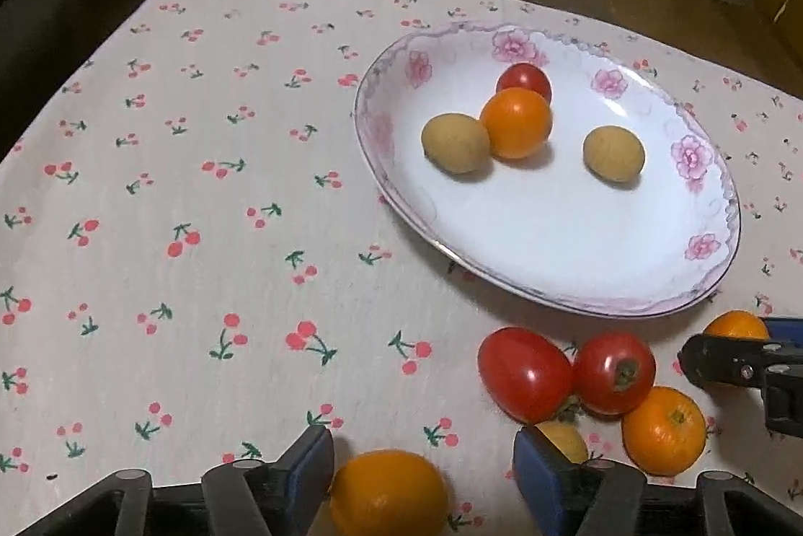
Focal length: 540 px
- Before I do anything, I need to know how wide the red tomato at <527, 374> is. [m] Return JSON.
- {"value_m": 0.035}
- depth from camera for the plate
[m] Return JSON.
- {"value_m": 0.230}
